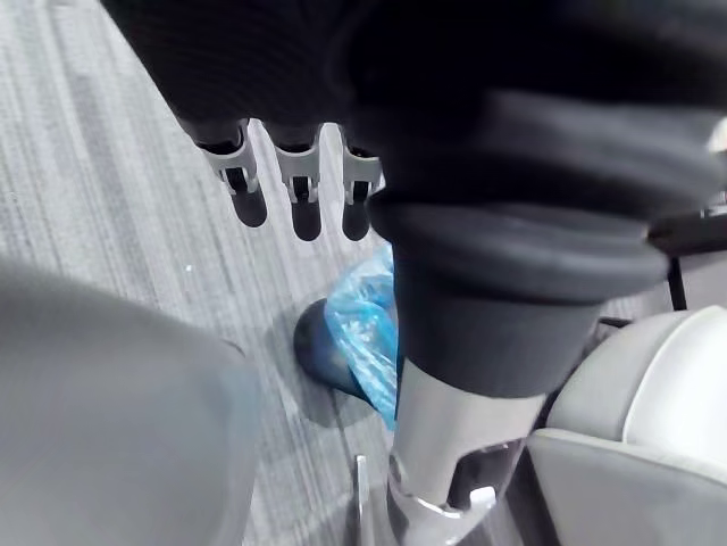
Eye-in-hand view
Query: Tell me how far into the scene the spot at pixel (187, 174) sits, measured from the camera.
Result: The depth is 0.579 m.
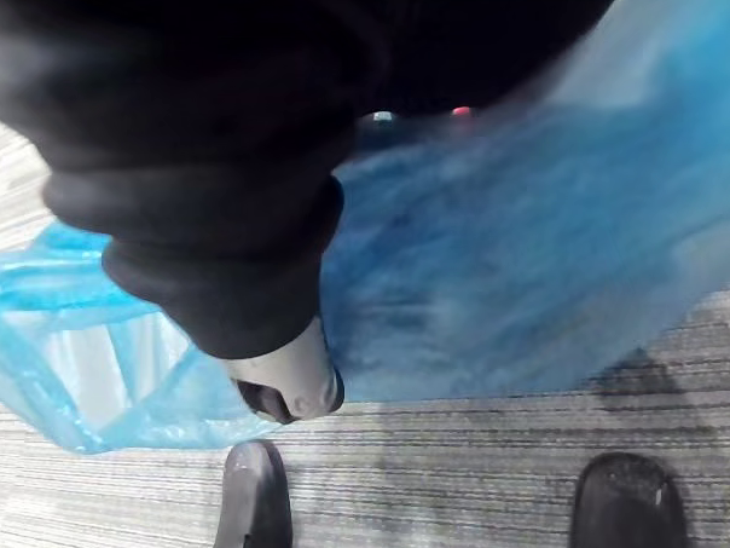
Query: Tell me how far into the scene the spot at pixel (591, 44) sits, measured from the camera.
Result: The depth is 0.145 m.
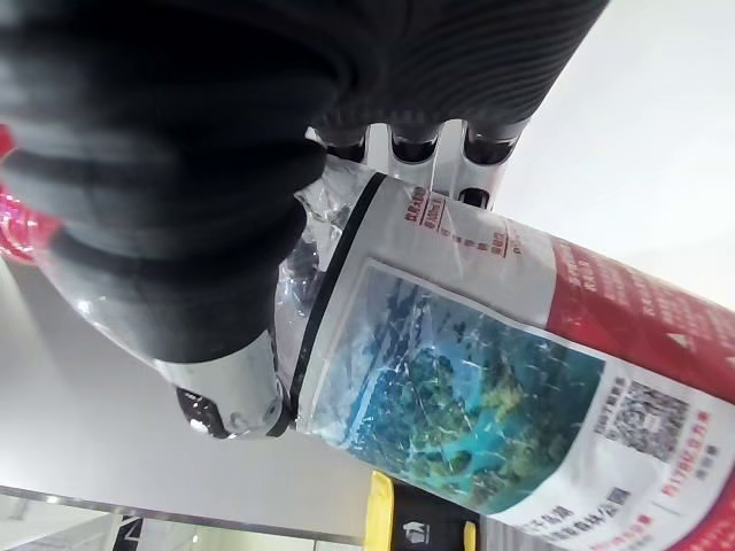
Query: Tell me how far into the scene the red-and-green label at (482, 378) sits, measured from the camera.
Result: The depth is 0.080 m.
